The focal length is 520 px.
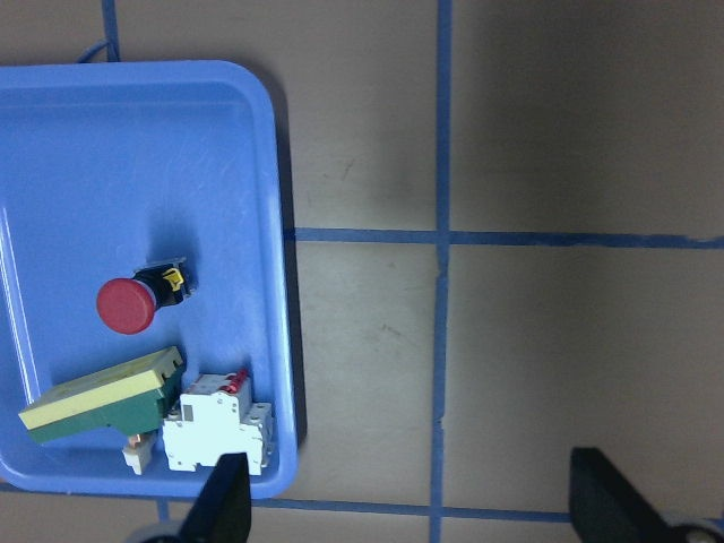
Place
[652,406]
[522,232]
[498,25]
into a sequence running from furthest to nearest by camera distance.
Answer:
[652,406] → [522,232] → [498,25]

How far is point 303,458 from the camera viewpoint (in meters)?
0.447

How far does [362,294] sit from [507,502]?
0.219 meters

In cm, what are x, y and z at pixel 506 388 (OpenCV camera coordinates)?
(11.3, 9.2, 42.0)

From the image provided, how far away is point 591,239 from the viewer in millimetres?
386

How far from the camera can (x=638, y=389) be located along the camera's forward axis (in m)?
0.412

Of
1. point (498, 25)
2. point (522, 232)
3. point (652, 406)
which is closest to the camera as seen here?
point (498, 25)

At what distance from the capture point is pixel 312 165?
386 mm

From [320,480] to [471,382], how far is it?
0.511ft

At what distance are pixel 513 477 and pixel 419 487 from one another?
7.9 centimetres

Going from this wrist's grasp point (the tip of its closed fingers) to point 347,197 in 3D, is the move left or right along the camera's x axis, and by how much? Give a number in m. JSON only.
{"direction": "left", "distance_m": 0.025}

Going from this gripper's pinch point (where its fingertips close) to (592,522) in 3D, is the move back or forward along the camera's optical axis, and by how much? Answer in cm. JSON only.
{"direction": "back", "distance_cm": 3.0}

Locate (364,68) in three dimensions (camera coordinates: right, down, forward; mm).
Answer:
(0, -144, 369)

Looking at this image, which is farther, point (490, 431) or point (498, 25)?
point (490, 431)

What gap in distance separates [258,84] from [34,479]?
36.6 centimetres

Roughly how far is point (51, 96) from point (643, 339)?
0.471 m

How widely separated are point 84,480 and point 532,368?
1.226 feet

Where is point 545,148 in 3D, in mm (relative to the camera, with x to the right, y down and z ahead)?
(129, -89, 373)

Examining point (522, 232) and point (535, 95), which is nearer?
point (535, 95)

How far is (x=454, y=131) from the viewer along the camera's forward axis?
1.230 ft

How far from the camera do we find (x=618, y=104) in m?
0.363

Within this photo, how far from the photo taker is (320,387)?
430 mm

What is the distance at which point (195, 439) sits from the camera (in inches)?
16.01

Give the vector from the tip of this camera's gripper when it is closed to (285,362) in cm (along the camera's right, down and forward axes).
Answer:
(-7.2, 1.0, 23.5)

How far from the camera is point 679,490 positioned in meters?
0.431

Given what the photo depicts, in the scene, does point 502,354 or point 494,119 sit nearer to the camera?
point 494,119

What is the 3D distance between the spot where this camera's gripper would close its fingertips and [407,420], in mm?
280
